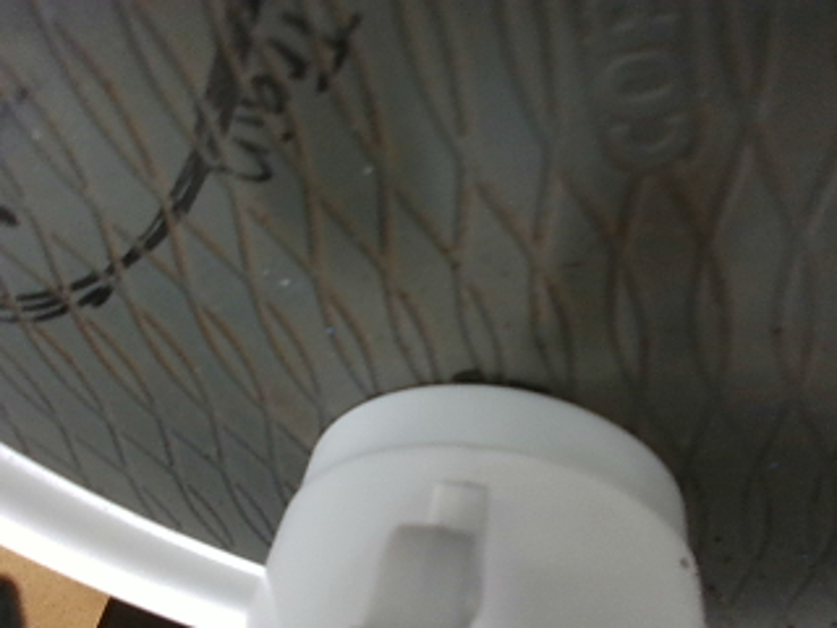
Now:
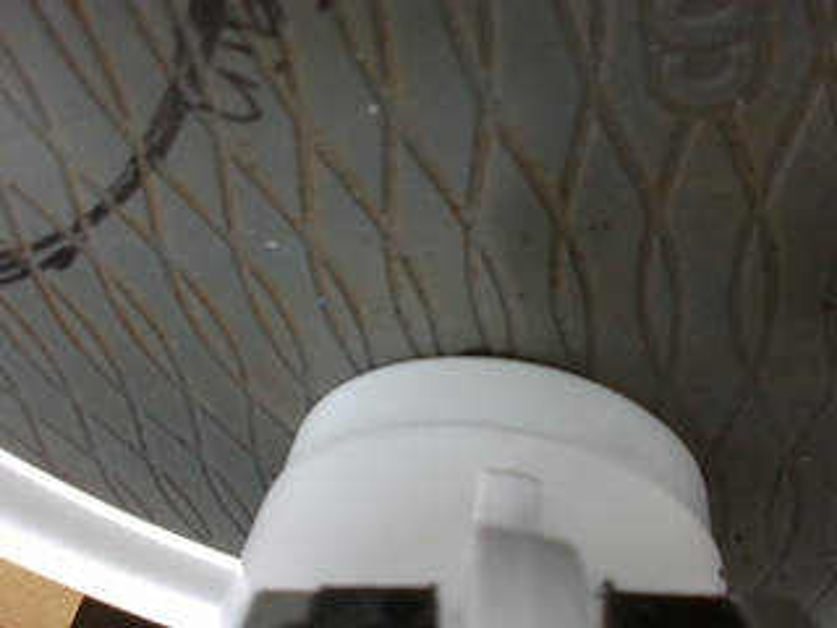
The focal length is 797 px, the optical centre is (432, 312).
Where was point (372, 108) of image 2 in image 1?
[368, 169]
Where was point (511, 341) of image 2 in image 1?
[500, 364]
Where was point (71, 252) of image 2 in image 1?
[106, 291]
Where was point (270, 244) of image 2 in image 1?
[283, 282]
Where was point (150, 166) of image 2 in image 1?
[176, 218]
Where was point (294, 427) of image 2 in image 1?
[309, 444]
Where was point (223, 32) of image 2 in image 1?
[237, 109]
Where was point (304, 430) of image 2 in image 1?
[319, 450]
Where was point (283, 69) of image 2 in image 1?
[290, 138]
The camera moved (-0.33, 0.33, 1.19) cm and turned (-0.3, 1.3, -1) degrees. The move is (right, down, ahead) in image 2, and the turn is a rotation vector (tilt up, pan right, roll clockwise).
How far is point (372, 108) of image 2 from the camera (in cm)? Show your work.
In image 1: (368, 169)
Lens distortion: small
Without the rotation = (368, 169) rotated by (0.3, -1.3, 1) degrees = (352, 163)
Shift in y = 163 - 108 = 55 px
Pixels from centre = 163 - 312 = -149 px
Depth = (focal length * move down - pixels from centre * move ahead) / shift = (797 * 0.33 - (-149) * 1.19) / 55 = (263.01 - (-177.31)) / 55 = 440.32 / 55 = 8.0 cm
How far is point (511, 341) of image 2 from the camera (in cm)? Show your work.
In image 1: (500, 364)
Lens distortion: small
Without the rotation = (500, 364) rotated by (0.3, -1.3, 1) degrees = (481, 361)
Shift in x = 481 - 511 = -30 px
Pixels from centre = 481 - 432 = 49 px
Depth = (focal length * move right - pixels from centre * move ahead) / shift = (797 * (-0.33) - 49 * 1.19) / (-30) = (-263.01 - 58.31) / (-30) = -321.32 / (-30) = 10.7 cm
